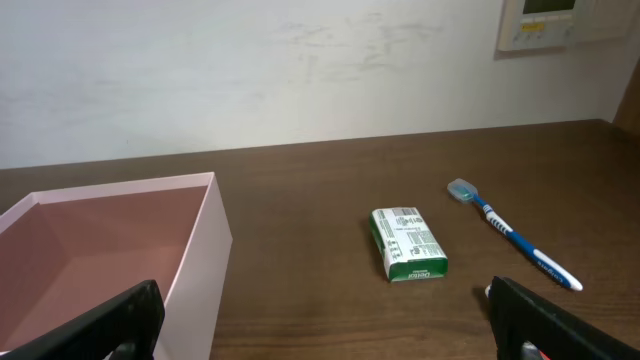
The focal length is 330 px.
Prompt: Straight-line distance, the toothbrush at (515, 238) to the packet at (408, 242)? Measure in centimeters. Leave out the unit.
Response: 12.0

Prompt: I'm about to grab the packet. How wide is it? Measure in centimeters. Leave out the unit.
Response: 5.7

Prompt: At what distance from the camera does the toothbrush appear? Measure in centimeters. Leave out the unit.
Response: 33.9

Prompt: Give me the range from the camera to the packet. Measure in centimeters. Leave out the unit.
Response: 32.0

